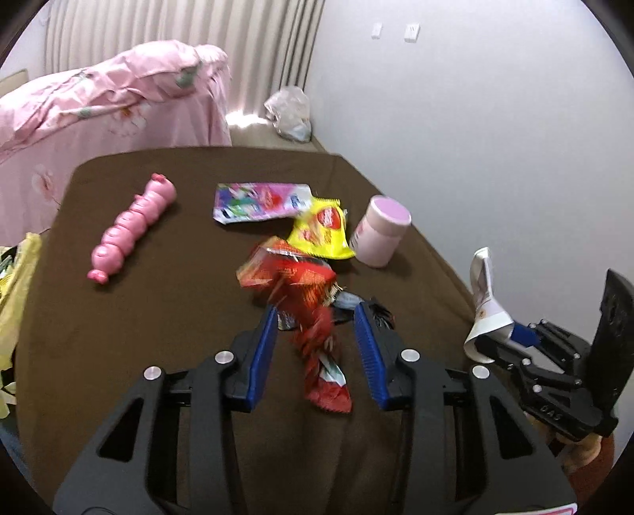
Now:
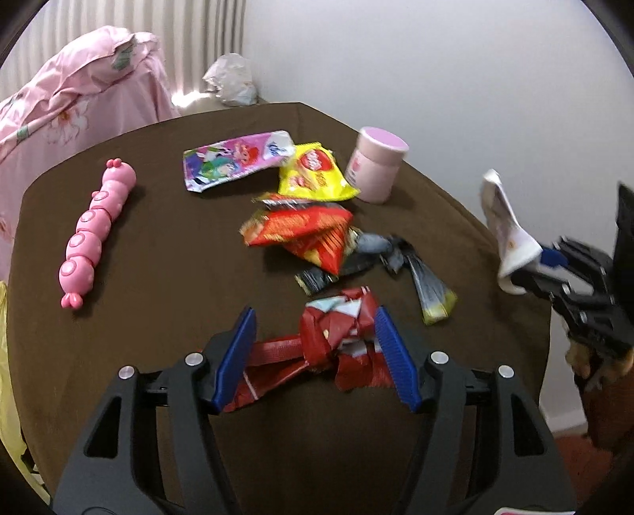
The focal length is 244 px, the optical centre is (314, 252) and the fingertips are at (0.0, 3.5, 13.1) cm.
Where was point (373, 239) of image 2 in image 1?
[353, 298]
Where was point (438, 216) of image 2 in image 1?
[430, 287]
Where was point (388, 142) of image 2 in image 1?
[394, 215]
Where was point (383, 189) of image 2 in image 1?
[382, 255]
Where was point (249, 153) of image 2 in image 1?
[272, 200]
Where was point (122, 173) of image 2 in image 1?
[164, 188]
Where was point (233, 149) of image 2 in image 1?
[259, 193]
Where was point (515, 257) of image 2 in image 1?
[482, 325]
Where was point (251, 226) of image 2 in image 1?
[250, 267]
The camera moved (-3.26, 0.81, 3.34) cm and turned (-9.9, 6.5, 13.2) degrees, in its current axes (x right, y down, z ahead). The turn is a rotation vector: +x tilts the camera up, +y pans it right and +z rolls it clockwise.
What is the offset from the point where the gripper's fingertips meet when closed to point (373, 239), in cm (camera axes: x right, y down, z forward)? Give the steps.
Same point in image 1: (353, 298)
Lens distortion: small
Corrected for the turn = (353, 298) rotated by (9.9, -6.5, -13.2) degrees = (329, 249)
Disparity in x = 329 - 373 = -44 px
Pixels from centre = 329 - 314 = 15 px
Depth = (focal length * move right - pixels from centre * move ahead) / disparity = (244 * (-3.26) - 15 * 3.34) / (-44) = (-795.44 - 50.1) / (-44) = -845.54 / (-44) = 19.2 cm
Right of the camera ~ 4.8 cm
Down from the camera ~ -1.0 cm
From the fingertips = (right, down, depth) - fingertips = (4.8, -1.0, 19.2) - (0.0, 3.5, 13.1) = (4.8, -4.5, 6.1) cm
If I closed now, would that point be between the fingertips? no
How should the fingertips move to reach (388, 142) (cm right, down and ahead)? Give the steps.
Same point in image 1: (394, 215)
Lens distortion: too large to triangulate
Depth ~ 20.7 cm
Right of the camera ~ 7.1 cm
Down from the camera ~ -10.5 cm
From the fingertips = (right, down, depth) - fingertips = (7.1, -10.5, 20.7) - (0.0, 3.5, 13.1) = (7.1, -14.0, 7.6) cm
If I closed now, would that point be between the fingertips? no
